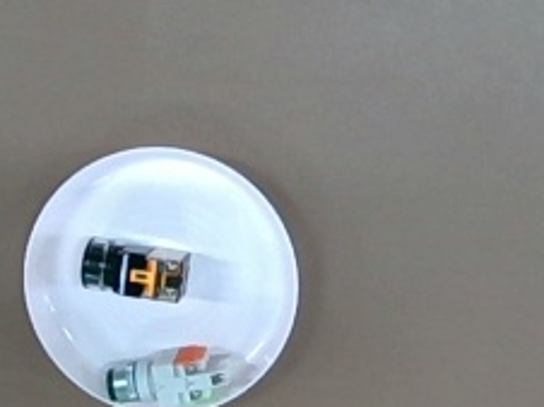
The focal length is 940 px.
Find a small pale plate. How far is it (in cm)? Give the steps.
Pixel: (176, 198)
Edge pixels: (25, 281), (297, 281)
Size in pixels = 297 - 25 = 272 px
Actual size ≈ 18.2 cm
Distance from the camera = focal length × actual size / size in pixels = 940 × 18.2 / 272 = 62.9 cm
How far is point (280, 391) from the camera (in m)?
0.66
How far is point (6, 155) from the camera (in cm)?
62.7
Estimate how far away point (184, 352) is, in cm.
63.8
